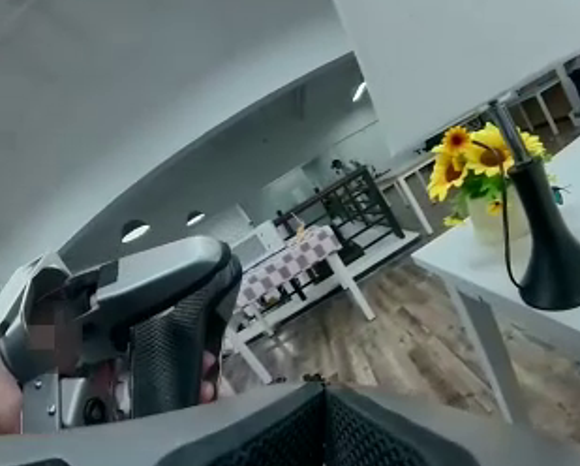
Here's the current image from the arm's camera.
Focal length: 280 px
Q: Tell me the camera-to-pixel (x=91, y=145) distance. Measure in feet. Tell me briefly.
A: I'd say 9.2 feet.
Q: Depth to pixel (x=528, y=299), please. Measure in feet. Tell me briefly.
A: 0.7 feet from the camera.
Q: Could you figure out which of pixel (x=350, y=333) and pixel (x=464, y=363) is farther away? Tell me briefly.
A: Probably pixel (x=350, y=333).
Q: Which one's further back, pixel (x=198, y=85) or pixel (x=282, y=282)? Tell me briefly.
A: Pixel (x=198, y=85) is farther.
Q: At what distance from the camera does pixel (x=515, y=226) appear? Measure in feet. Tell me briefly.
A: About 1.1 feet.
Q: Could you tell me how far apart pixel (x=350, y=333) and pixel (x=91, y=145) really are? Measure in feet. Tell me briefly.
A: Roughly 10.6 feet.
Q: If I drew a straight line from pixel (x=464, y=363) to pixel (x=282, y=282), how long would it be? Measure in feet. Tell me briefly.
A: 4.0 feet or so.
